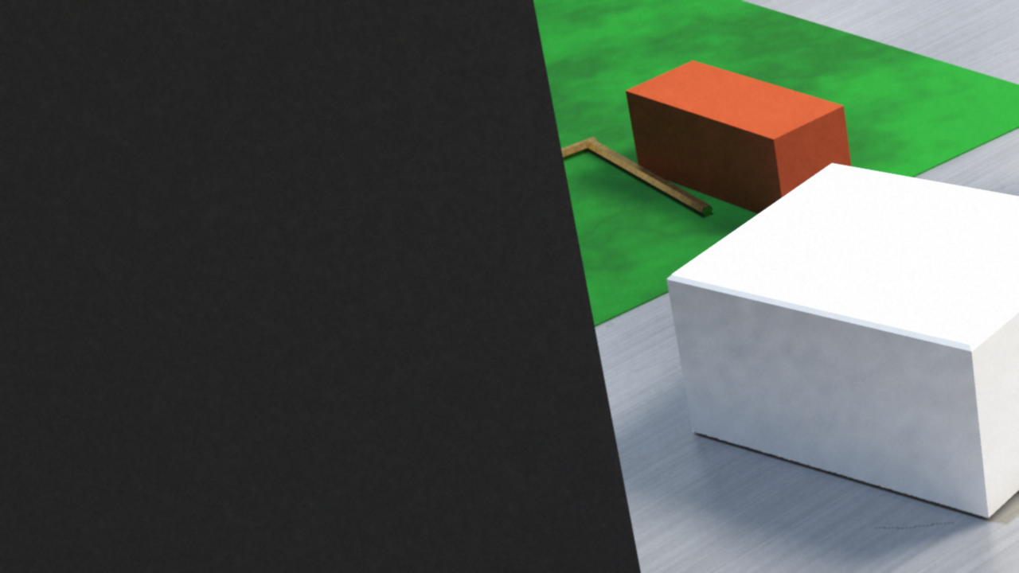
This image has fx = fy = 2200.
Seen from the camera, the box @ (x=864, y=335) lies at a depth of 39.6 cm.
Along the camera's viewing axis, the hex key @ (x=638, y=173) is 55.4 cm out.
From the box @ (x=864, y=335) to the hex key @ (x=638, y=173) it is 16.6 cm.
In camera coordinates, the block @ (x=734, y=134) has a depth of 52.0 cm.
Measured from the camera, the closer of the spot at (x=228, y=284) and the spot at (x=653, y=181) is the spot at (x=228, y=284).
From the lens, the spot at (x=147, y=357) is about 24.6 cm away.
